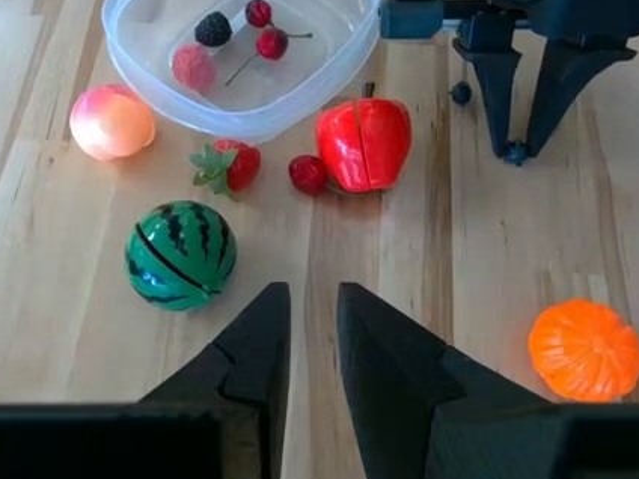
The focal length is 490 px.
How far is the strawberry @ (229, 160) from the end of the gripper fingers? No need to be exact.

about 21 cm

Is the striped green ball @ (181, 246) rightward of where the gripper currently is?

no

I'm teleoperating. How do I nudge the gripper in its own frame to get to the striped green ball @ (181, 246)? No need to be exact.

6 cm to the left, 4 cm down and 14 cm forward

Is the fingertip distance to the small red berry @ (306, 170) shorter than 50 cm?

yes

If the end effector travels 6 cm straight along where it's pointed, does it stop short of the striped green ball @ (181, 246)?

yes

